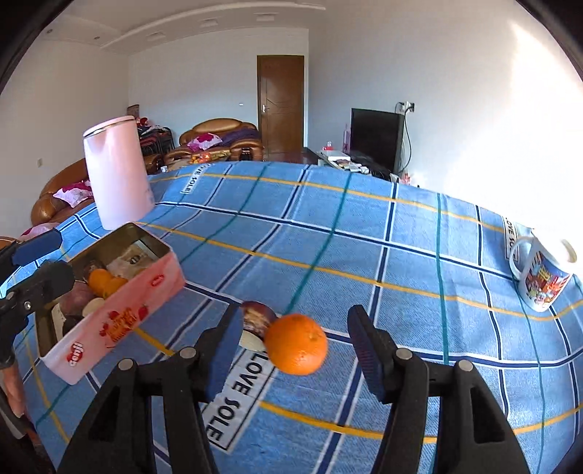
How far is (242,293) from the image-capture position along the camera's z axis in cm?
22.1

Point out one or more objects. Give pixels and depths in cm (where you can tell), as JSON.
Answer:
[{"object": "box", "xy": [120, 328], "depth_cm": 16.0}, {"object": "dark purple fruit", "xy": [257, 317], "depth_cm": 16.4}, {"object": "orange", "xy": [296, 345], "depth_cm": 14.2}, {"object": "printed mug", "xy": [543, 277]}]

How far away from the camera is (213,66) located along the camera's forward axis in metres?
2.790

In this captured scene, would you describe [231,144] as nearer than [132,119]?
No

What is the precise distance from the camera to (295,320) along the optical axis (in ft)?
0.508

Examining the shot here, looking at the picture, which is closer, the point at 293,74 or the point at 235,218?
the point at 235,218

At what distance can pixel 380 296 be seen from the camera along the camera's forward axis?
0.218 meters

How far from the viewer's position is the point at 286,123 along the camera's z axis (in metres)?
3.798

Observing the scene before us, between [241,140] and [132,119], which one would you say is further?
[241,140]

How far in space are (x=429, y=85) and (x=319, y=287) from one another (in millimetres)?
1550

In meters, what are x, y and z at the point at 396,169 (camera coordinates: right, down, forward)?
(0.701, -0.559, 1.351)

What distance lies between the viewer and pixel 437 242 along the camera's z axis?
27.4 centimetres

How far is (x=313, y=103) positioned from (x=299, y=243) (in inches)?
157.90

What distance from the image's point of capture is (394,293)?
0.722 ft

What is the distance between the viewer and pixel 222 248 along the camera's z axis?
286mm

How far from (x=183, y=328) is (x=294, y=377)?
11.0cm

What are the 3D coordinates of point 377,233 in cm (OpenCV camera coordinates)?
(11.6, -2.4, 29.7)

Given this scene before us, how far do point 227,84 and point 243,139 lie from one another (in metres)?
1.385
